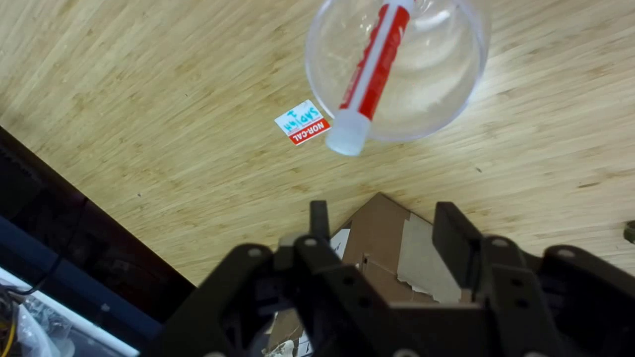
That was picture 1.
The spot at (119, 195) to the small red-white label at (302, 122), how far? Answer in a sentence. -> A straight line from the spot at (119, 195) to the small red-white label at (302, 122) would be 37cm long.
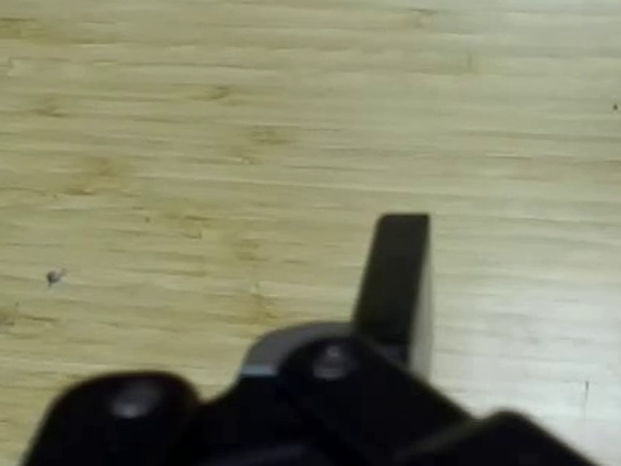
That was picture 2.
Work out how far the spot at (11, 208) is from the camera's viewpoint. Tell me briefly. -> The spot at (11, 208) appears at a camera distance of 49cm.
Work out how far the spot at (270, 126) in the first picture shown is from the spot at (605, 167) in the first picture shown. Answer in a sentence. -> The spot at (605, 167) in the first picture shown lies at a distance from the spot at (270, 126) in the first picture shown of about 31cm.
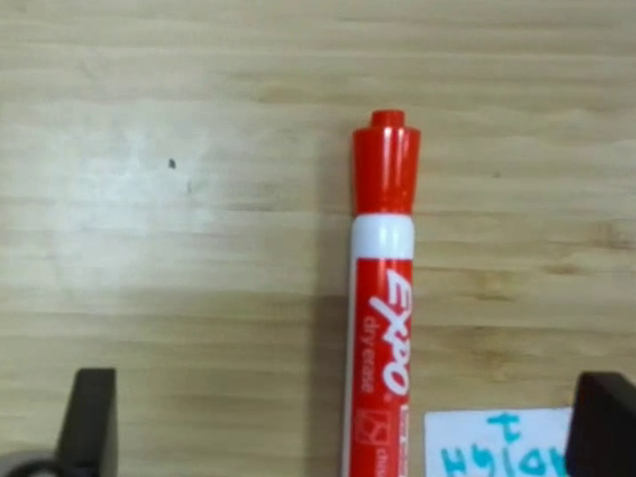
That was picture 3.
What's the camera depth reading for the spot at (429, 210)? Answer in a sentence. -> From the viewpoint of this photo, the spot at (429, 210) is 24cm away.
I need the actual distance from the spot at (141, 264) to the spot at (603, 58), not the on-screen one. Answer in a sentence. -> From the spot at (141, 264) to the spot at (603, 58) it is 14cm.
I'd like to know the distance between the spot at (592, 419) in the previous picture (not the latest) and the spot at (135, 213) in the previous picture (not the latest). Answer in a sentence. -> The estimated distance from the spot at (135, 213) in the previous picture (not the latest) to the spot at (592, 419) in the previous picture (not the latest) is 20cm.
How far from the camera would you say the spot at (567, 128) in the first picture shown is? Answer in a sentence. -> Relative to the camera, the spot at (567, 128) in the first picture shown sits at a depth of 30cm.
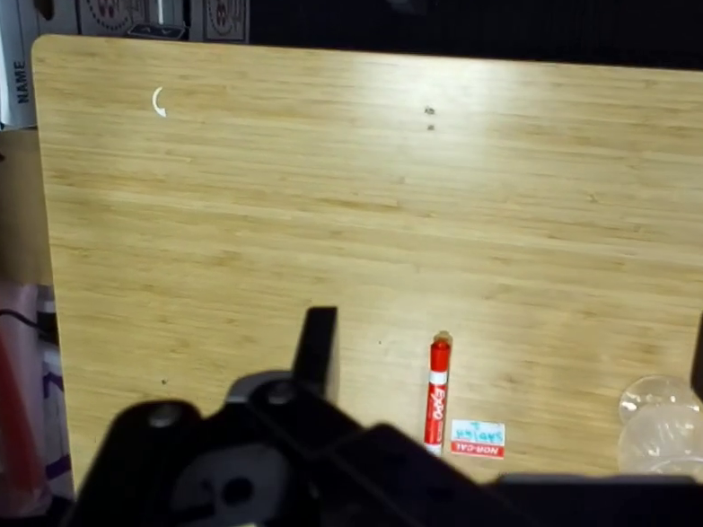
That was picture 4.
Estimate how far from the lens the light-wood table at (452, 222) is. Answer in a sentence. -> Looking through the camera, the light-wood table at (452, 222) is about 57cm away.
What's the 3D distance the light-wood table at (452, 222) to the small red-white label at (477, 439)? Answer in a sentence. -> The 3D distance between the light-wood table at (452, 222) and the small red-white label at (477, 439) comes to 22cm.
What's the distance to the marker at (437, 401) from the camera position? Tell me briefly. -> The marker at (437, 401) is at a depth of 61cm.
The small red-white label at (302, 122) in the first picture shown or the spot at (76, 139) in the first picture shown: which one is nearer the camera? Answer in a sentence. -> For the small red-white label at (302, 122) in the first picture shown versus the spot at (76, 139) in the first picture shown, closer to the camera is the small red-white label at (302, 122) in the first picture shown.
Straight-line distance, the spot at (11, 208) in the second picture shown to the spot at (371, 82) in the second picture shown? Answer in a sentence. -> The distance of the spot at (11, 208) in the second picture shown from the spot at (371, 82) in the second picture shown is about 17cm.
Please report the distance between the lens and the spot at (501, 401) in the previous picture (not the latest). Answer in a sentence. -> The spot at (501, 401) in the previous picture (not the latest) appears at a camera distance of 25cm.
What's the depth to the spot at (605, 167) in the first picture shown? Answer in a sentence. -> The image puts the spot at (605, 167) in the first picture shown at a depth of 32cm.
